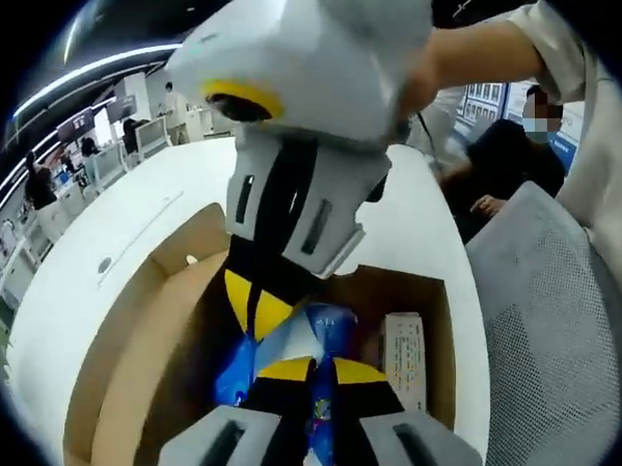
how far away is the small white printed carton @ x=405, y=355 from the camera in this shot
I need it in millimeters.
About 111 mm.
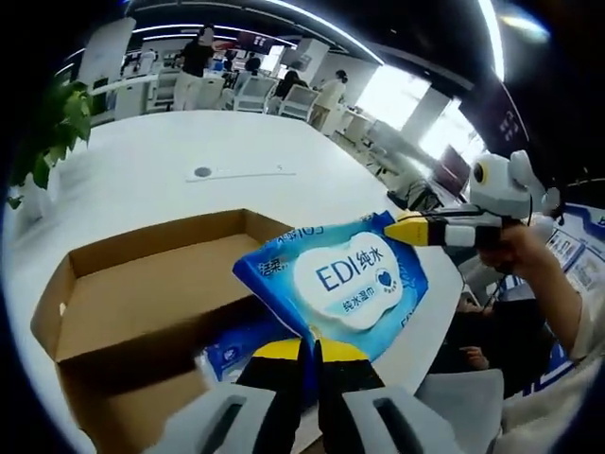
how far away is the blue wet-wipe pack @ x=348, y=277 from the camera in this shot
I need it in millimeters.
About 140 mm.
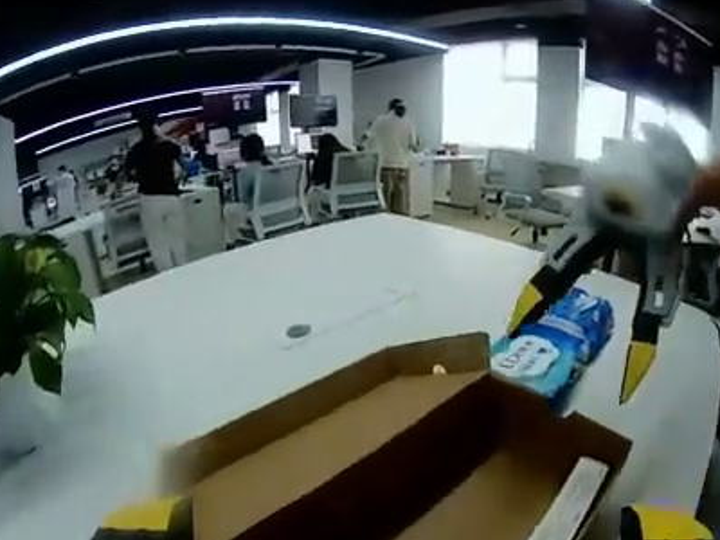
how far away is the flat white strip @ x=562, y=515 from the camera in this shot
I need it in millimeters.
About 196 mm.
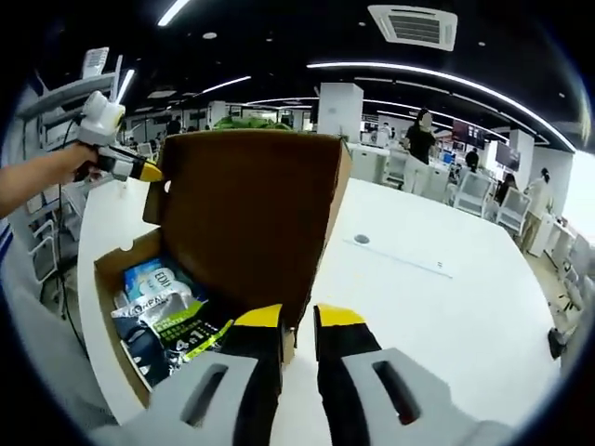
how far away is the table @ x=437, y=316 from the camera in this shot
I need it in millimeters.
About 243 mm.
